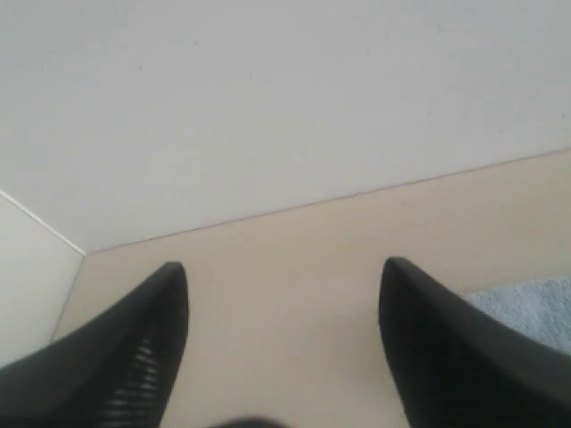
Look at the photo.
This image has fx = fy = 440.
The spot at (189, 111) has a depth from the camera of 16.6 inches.
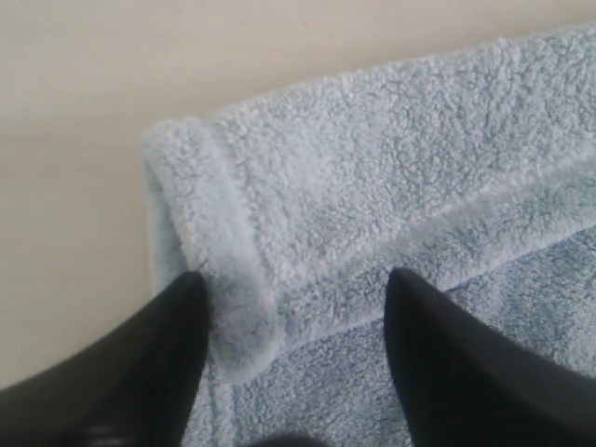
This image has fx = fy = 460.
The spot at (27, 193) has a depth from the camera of 6.1 inches.
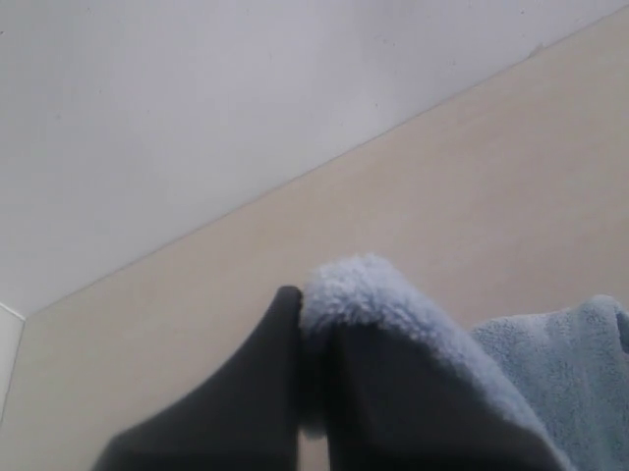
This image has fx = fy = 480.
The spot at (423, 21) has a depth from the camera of 22.8 inches.
